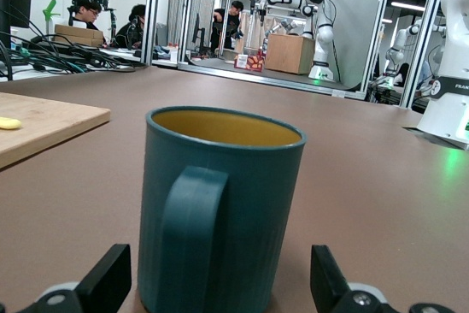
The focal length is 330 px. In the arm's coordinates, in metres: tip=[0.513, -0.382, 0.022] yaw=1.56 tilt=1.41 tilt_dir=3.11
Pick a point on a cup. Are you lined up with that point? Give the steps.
Cup: pixel (221, 167)
Going straight down, the gripper lands at: (214, 307)
Gap right in the picture ≈ -0.006 m (measured in the arm's xy plane; from this camera angle, the point appears right of the landing spot)
Gap up in the picture ≈ -0.020 m (measured in the arm's xy plane; from this camera angle, the point appears above the landing spot)
Picture right, in the arm's axes = (cos(yaw), sin(yaw)) = (cos(1.56), sin(1.56)) = (0.011, 1.000)
Picture up, in the arm's axes = (-sin(yaw), cos(yaw)) = (-1.000, 0.011)
Move = gap right × picture right + gap up × picture up = -0.006 × (0.011, 1.000) + (-0.020) × (-1.000, 0.011) = (0.020, -0.006) m
Goal = tip + move = (0.513, -0.382) + (0.020, -0.006) = (0.533, -0.388) m
Length of the move = √(0.020² + (-0.006)²) = 0.021 m
Lined up (within 0.02 m)? 0.021 ≥ 0.02, so no
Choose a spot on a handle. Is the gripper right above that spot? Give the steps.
Handle: pixel (191, 205)
Going straight down, the gripper lands at: (214, 307)
Gap right in the picture ≈ -0.014 m
Gap up in the picture ≈ -0.038 m (measured in the arm's xy plane; from this camera angle, the point appears above the landing spot)
Picture right, in the arm's axes = (cos(yaw), sin(yaw)) = (cos(1.56), sin(1.56)) = (0.011, 1.000)
Picture up, in the arm's axes = (-sin(yaw), cos(yaw)) = (-1.000, 0.011)
Move = gap right × picture right + gap up × picture up = -0.014 × (0.011, 1.000) + (-0.038) × (-1.000, 0.011) = (0.038, -0.014) m
Goal = tip + move = (0.513, -0.382) + (0.038, -0.014) = (0.551, -0.396) m
Length of the move = √(0.038² + (-0.014)²) = 0.040 m
Lined up (within 0.02 m)? 0.040 ≥ 0.02, so no
